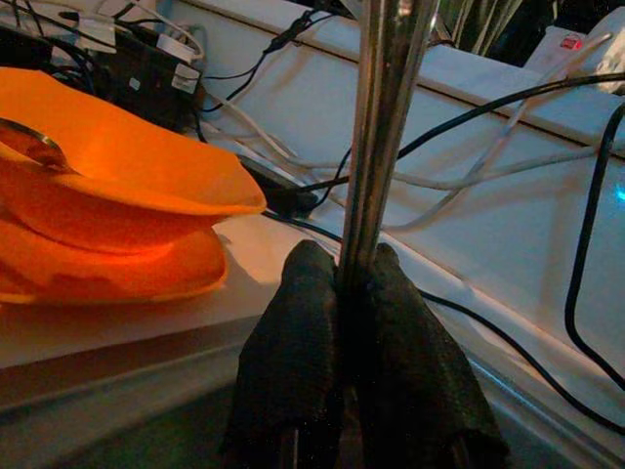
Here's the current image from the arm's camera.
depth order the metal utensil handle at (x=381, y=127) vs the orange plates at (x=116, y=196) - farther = orange plates
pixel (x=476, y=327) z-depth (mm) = 371
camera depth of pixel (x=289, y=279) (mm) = 77
